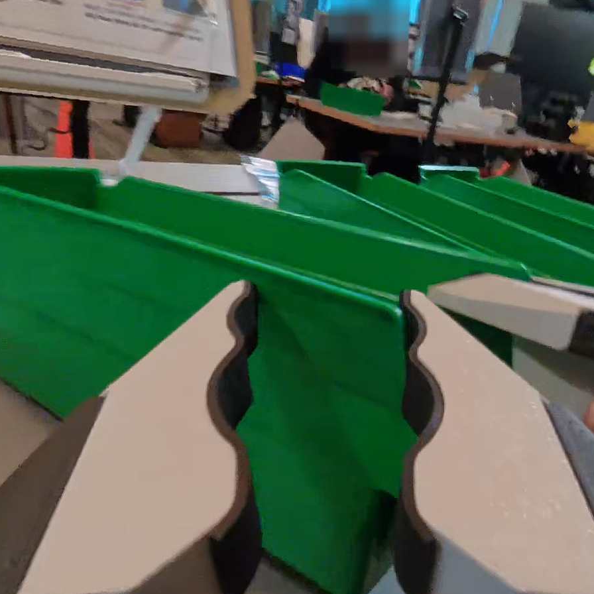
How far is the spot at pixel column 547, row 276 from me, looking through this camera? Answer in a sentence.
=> It's 37.6 cm away.
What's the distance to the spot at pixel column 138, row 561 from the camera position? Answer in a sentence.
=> The spot at pixel column 138, row 561 sits about 6.6 cm away.
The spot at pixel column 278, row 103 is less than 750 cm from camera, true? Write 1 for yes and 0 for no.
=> 1
